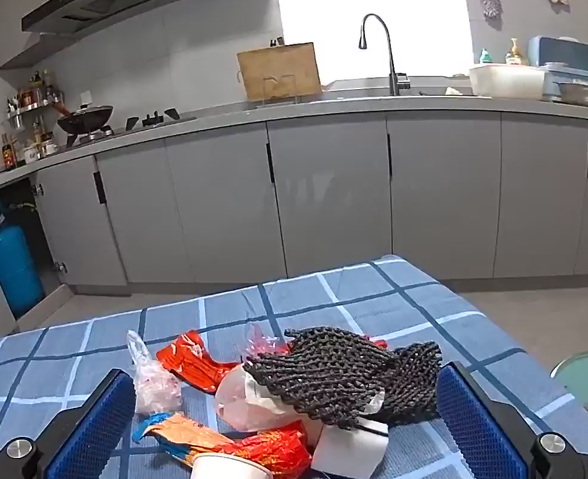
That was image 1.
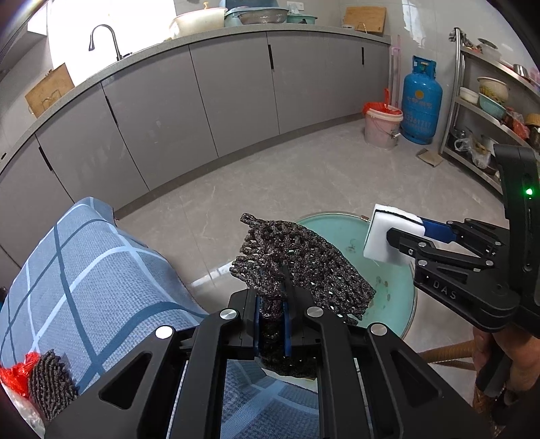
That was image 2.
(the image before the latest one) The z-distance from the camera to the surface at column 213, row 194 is 5 feet.
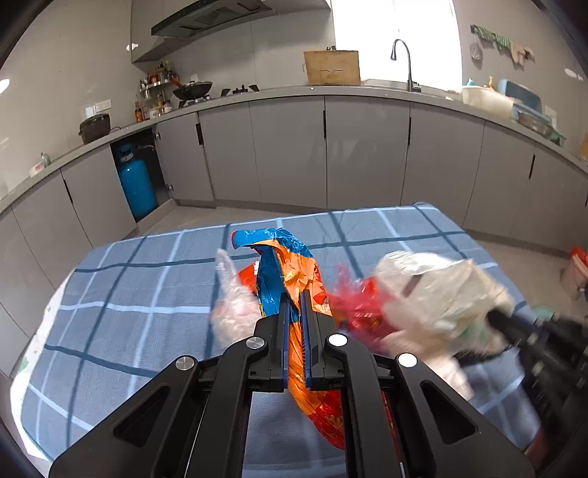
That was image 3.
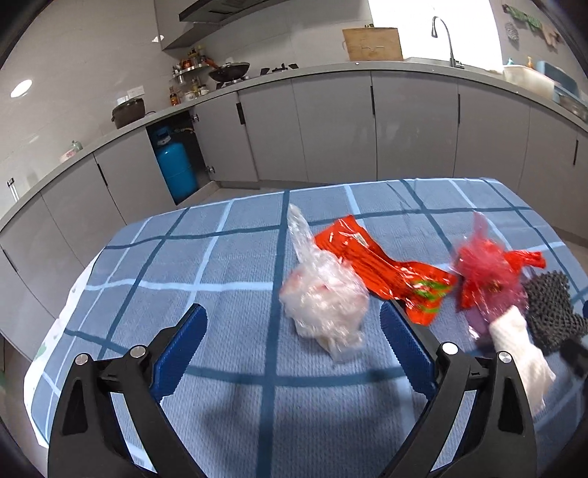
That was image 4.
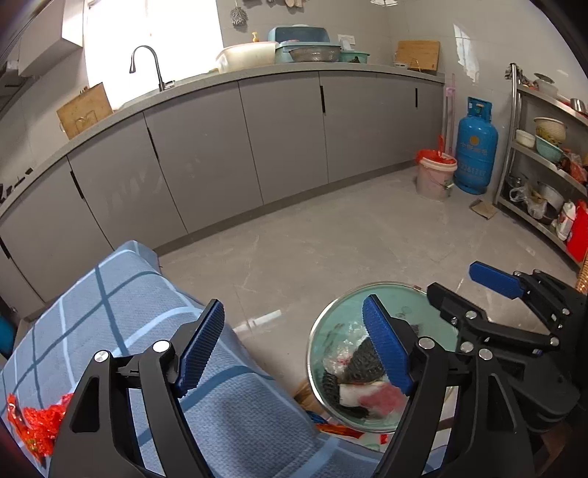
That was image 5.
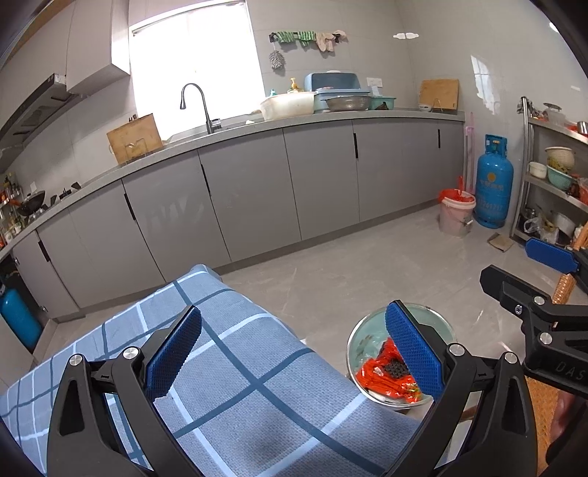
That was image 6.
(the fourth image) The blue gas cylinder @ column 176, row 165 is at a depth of 5 feet.
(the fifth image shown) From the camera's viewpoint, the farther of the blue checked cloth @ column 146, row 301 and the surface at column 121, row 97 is the surface at column 121, row 97.
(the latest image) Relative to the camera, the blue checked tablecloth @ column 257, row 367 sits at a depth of 1 foot.
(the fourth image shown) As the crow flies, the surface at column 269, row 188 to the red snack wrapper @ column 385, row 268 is 5 feet.
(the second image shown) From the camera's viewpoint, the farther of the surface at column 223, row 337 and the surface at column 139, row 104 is the surface at column 139, row 104.
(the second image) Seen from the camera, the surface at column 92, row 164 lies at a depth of 2 feet.
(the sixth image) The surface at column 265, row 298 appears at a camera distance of 4 feet.
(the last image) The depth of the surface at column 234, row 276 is 4 feet.
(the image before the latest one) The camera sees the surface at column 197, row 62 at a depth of 3 feet.
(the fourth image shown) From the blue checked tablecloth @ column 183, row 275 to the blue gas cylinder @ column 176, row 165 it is 5 feet.
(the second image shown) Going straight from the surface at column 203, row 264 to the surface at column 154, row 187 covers 2 feet.
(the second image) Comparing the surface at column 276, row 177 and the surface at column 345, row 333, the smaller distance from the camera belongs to the surface at column 345, row 333.
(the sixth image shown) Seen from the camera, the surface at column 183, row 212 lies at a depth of 3 feet.
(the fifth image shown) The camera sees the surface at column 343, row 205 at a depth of 4 feet.
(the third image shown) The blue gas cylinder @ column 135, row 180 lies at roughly 4 feet from the camera.
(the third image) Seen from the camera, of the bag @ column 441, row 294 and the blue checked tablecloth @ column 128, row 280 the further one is the blue checked tablecloth.
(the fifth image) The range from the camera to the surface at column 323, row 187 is 4 feet.
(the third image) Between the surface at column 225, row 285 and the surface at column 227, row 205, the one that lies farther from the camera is the surface at column 227, row 205.
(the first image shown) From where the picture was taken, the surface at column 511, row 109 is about 4 feet away.
